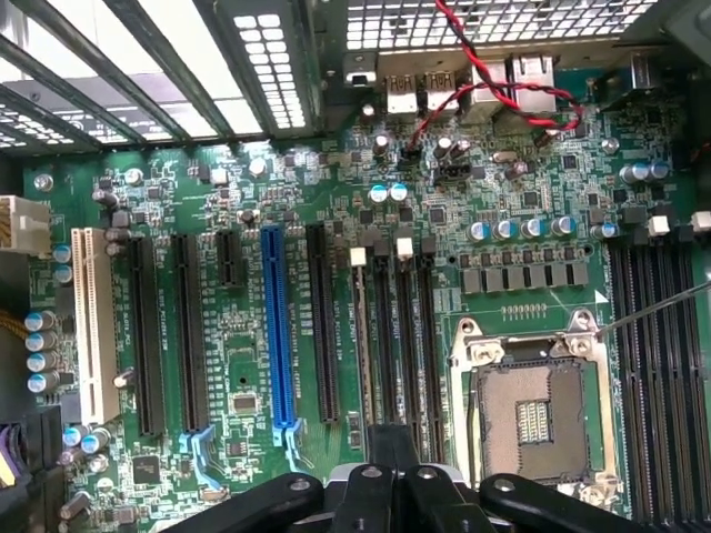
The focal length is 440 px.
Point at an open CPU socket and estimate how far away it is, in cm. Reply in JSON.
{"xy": [530, 411], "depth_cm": 20.7}
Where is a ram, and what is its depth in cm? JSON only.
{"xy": [363, 333], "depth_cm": 20.4}
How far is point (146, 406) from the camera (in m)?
0.195
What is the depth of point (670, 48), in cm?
18.5
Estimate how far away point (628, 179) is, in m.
0.209
